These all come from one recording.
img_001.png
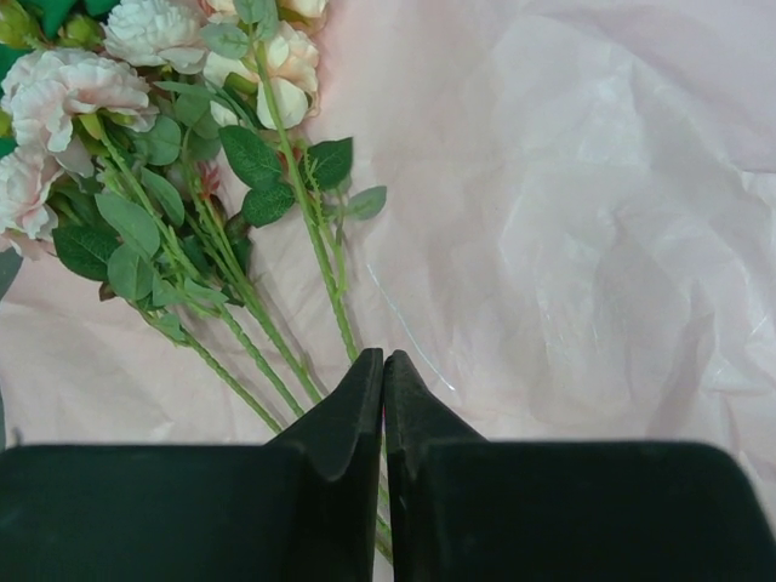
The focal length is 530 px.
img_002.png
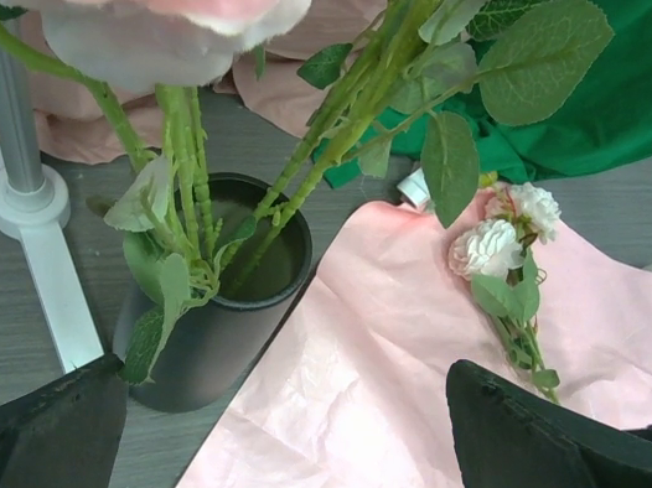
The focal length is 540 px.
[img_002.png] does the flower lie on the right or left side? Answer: Right.
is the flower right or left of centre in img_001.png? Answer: Left.
